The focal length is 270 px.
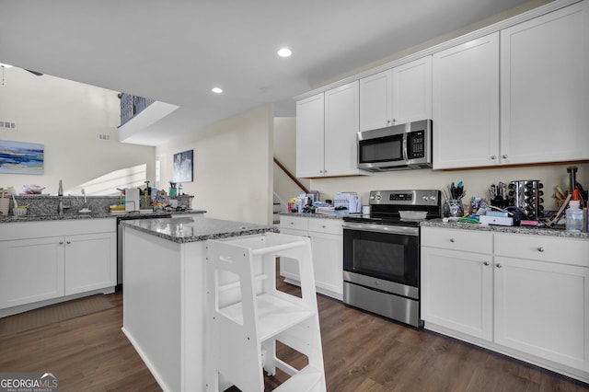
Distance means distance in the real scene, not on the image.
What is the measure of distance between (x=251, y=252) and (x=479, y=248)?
1.70 m

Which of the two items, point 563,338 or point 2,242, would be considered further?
point 2,242

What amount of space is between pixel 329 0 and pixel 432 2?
31.5 inches

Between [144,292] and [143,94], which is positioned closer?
[144,292]

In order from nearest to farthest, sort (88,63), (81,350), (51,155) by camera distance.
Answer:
(81,350) → (88,63) → (51,155)

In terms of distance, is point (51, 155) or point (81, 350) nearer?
point (81, 350)

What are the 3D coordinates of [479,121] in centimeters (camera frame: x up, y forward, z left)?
(59, 216, -148)

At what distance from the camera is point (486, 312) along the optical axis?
6.22 feet

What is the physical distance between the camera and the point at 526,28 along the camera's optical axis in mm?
1938

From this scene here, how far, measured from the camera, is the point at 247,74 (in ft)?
11.0

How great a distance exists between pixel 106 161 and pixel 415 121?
743cm

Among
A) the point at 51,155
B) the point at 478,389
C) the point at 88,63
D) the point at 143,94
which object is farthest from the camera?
the point at 51,155

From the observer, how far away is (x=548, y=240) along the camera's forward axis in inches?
65.2

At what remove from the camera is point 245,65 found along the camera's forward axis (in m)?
3.15

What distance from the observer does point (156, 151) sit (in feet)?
25.7

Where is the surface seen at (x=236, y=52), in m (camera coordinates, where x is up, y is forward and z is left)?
(1.52, 2.86, 0.61)

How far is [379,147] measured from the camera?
2.79 meters

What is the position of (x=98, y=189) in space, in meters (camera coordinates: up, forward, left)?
(0.18, 6.85, 4.97)

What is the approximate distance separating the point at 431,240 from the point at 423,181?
81 centimetres

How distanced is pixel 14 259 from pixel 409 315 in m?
3.59

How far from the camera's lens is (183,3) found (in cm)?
210

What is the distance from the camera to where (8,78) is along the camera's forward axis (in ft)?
18.7

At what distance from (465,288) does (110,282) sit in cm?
352
